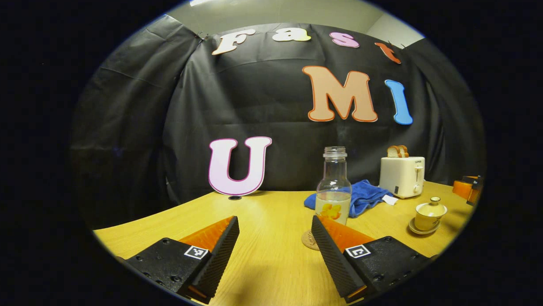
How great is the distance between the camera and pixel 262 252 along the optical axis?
18.9cm

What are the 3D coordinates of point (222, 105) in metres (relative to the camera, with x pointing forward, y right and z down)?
(0.697, -0.269, -0.294)

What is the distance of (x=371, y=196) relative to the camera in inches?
13.93

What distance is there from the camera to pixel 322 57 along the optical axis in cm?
57.2

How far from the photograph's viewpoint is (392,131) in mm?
551

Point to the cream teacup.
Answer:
(430, 213)

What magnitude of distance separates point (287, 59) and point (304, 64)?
97mm

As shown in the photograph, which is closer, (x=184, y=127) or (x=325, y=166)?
(x=325, y=166)

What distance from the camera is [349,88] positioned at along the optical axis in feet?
1.81

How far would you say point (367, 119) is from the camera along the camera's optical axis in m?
0.56

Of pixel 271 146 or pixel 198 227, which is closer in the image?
pixel 198 227

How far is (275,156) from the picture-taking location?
2.191 feet

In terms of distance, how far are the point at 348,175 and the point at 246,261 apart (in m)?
0.63

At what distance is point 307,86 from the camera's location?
60.0cm

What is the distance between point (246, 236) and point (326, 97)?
657 millimetres

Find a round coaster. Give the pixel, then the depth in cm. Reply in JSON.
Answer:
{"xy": [307, 241], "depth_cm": 21.6}

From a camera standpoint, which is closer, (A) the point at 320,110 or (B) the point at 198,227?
(B) the point at 198,227

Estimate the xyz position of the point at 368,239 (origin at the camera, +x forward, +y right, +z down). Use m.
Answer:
(0.071, 0.076, 0.078)
